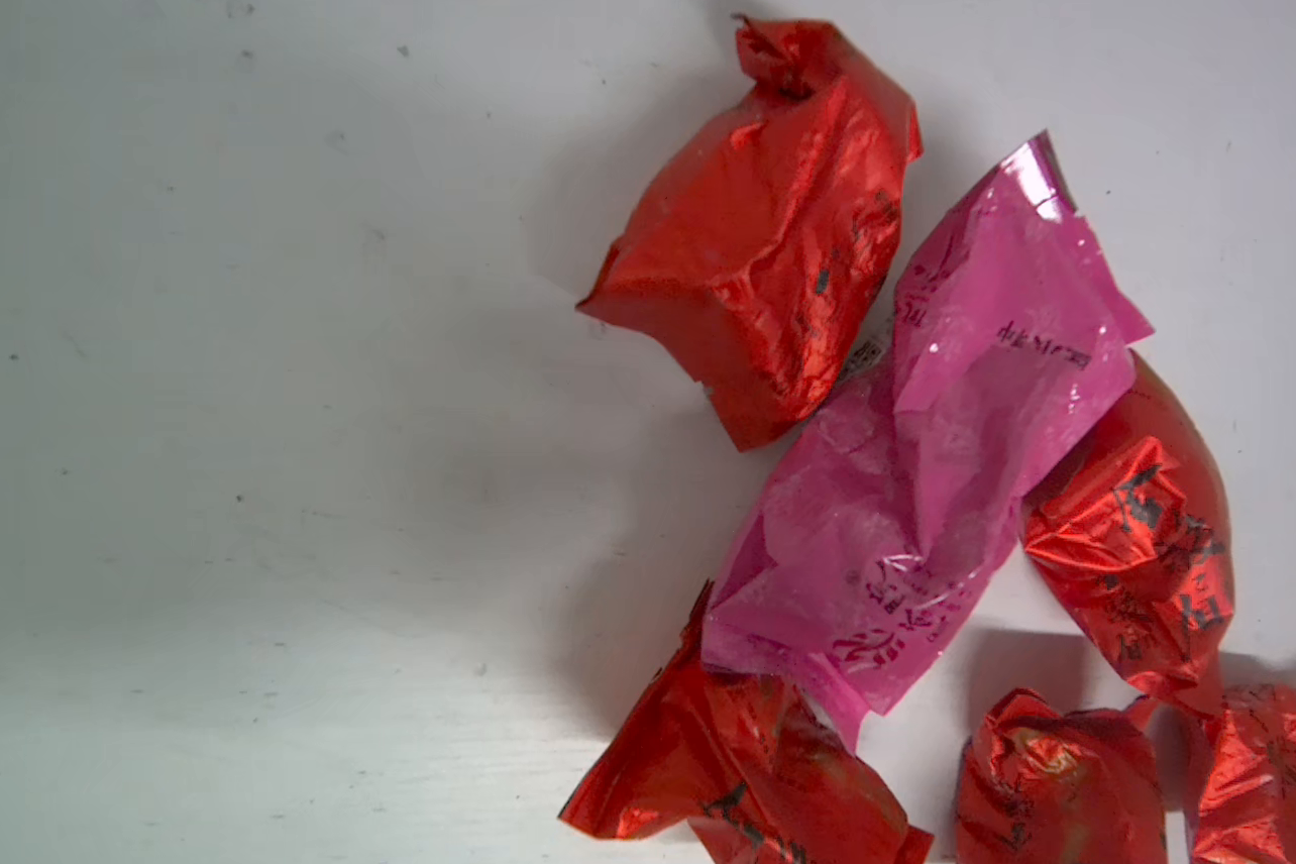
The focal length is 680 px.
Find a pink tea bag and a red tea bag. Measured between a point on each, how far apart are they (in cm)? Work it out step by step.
Pink tea bag: pixel (880, 532), depth ≈ 13.6 cm
Red tea bag: pixel (746, 266), depth ≈ 13.0 cm
Gap across the image ≈ 5.5 cm
Depth gap = 13.6 − 13.0 = 0.6 cm
Straight-line distance = √(gap across the image² + depth gap²) = √(5.5² + 0.6²) = 5.5 cm
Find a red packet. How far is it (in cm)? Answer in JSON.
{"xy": [1062, 780], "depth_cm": 17.6}
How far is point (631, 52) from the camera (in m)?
0.150
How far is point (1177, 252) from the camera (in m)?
0.199
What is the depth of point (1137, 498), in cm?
16.9
